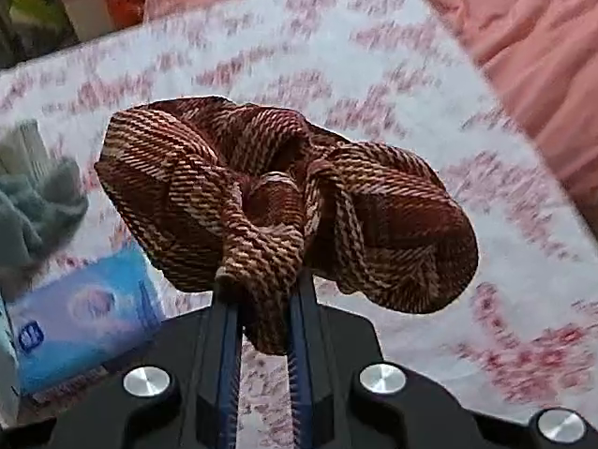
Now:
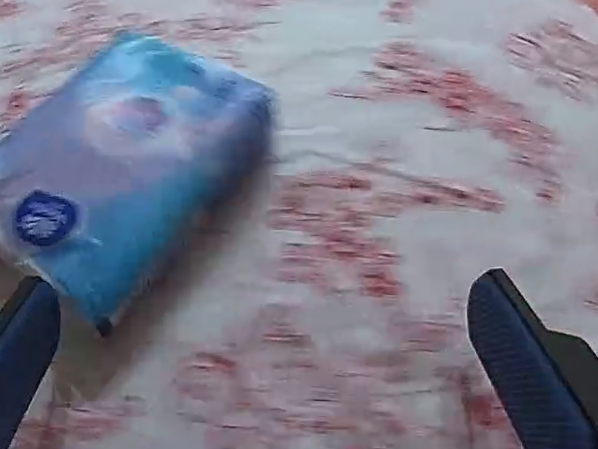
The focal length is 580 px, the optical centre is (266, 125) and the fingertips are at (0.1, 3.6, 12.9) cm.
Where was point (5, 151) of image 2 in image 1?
[114, 259]
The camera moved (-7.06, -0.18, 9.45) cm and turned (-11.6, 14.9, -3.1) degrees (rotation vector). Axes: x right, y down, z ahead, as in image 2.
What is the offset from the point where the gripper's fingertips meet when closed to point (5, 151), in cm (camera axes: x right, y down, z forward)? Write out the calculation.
Match in image 1: (114, 259)
Lens distortion: too large to triangulate
Depth ~ 13.5 cm
Right of the camera ~ -6.6 cm
Down from the camera ~ 0.6 cm
Offset = (right, down, depth) - fingertips = (-6.6, 0.6, 13.5) - (0.1, 3.6, 12.9) = (-6.7, -3.0, 0.6) cm
Would closing now pinch that exact spot? no
